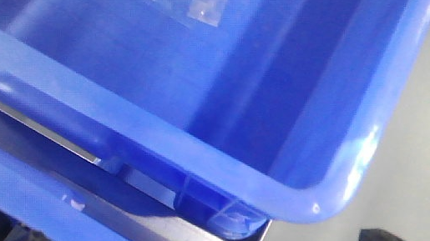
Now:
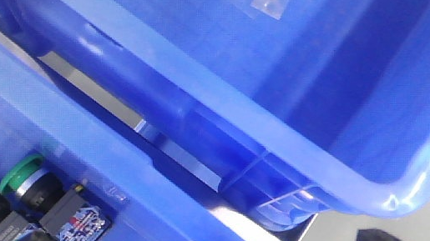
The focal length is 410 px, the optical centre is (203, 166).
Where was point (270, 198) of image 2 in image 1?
[216, 210]
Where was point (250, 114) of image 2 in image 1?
[164, 136]
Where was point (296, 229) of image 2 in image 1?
[256, 235]
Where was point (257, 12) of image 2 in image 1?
[194, 21]
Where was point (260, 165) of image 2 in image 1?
[193, 183]
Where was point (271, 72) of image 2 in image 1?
[215, 80]
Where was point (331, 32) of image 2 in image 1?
[271, 33]
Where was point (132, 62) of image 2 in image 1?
[41, 96]
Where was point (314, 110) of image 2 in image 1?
[261, 113]
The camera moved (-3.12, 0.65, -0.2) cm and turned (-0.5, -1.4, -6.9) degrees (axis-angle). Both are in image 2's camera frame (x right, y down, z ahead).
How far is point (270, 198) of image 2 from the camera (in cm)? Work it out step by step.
Match in image 1: (216, 210)
Lens distortion: small
Without the rotation = (216, 210) rotated by (0.5, 1.4, 6.9) degrees = (221, 208)
Disparity in x = 221 − 270 = -49 px
Pixels from centre = 221 − 203 = 18 px
Depth = (focal length × move right − pixels from centre × move ahead) ÷ disparity = (410 × (-3.12) − 18 × (-0.2)) ÷ (-49) = (-1279.2 − (-3.6)) ÷ (-49) = -1275.6 ÷ (-49) = 26.0 cm
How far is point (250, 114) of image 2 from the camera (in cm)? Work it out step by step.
Match in image 1: (164, 136)
Lens distortion: small
Without the rotation = (164, 136) rotated by (0.5, 1.4, 6.9) degrees = (178, 129)
Disparity in x = 178 − 250 = -72 px
Pixels from centre = 178 − 203 = -25 px
Depth = (focal length × move right − pixels from centre × move ahead) ÷ disparity = (410 × (-3.12) − (-25) × (-0.2)) ÷ (-72) = (-1279.2 − 5) ÷ (-72) = -1284.2 ÷ (-72) = 17.8 cm
